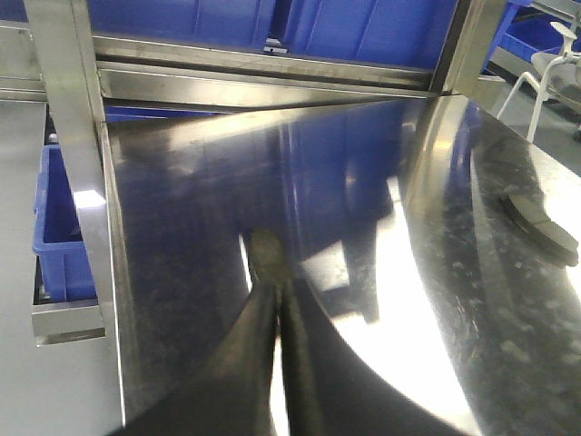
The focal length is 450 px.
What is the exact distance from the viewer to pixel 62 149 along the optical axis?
2.011 feet

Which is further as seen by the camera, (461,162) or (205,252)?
(461,162)

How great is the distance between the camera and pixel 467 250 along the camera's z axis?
481mm

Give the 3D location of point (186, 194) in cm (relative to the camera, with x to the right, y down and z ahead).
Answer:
(-10.6, -0.3, 50.9)

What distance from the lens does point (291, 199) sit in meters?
0.520

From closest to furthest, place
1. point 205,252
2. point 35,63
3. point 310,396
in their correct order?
1. point 310,396
2. point 205,252
3. point 35,63

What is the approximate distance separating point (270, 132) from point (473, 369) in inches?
15.70

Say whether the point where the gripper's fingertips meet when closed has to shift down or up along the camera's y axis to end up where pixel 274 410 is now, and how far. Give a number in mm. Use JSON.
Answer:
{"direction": "down", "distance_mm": 118}

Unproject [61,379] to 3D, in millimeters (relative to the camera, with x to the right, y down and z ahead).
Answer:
(-549, 455, 1133)

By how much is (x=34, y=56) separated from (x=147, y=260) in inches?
13.16

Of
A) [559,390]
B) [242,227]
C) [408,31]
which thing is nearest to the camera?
[559,390]

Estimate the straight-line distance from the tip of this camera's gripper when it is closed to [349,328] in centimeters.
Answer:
28.3

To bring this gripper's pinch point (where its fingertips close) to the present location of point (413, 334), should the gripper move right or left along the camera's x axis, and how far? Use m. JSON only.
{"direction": "right", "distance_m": 0.114}

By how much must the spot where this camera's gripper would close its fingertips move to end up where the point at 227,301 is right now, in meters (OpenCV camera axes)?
(-0.047, 0.061, 0.274)

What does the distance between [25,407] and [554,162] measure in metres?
1.216

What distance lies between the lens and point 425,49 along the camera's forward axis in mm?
838

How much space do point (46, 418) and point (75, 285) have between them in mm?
401

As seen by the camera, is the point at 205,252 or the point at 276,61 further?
the point at 276,61

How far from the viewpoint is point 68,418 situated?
1062 millimetres

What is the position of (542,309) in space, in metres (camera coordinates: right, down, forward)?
(0.246, 0.105, 0.425)

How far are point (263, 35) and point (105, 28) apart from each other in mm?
253

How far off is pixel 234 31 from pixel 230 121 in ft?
0.637

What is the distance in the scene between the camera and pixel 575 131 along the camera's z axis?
8.175 feet

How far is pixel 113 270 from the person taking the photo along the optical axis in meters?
0.413

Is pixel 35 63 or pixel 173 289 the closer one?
pixel 173 289

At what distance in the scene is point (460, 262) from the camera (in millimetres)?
463

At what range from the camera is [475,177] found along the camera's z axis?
1.957 feet
